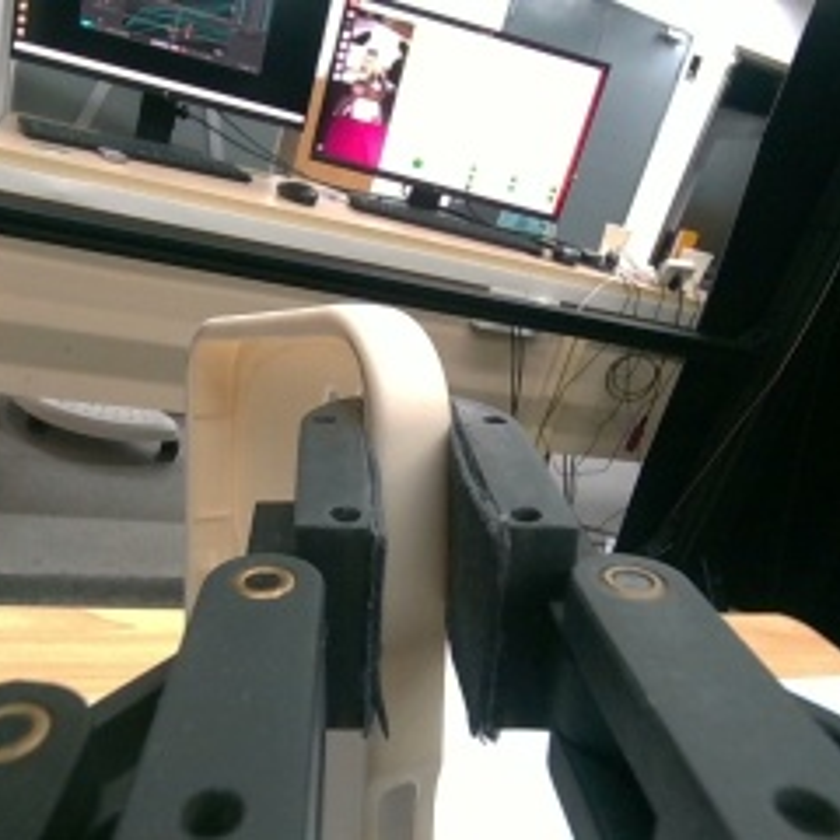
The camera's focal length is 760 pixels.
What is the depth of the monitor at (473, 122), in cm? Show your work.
True span ≈ 61.9 cm
Edges: (327, 80), (579, 154)
Span in pixels = sqrt((579 - 327)^2 + (154 - 80)^2) = 263 px
Distance = focal length * true span / span in pixels = 760 * 61.9 / 263 = 178.9 cm
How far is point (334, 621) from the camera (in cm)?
8.2
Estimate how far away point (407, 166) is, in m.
1.73
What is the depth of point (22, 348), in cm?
132.5
